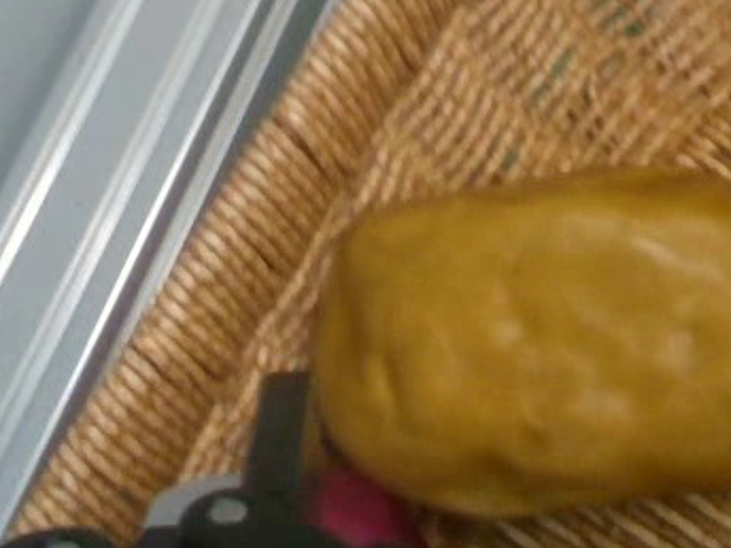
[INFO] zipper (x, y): no zipper visible
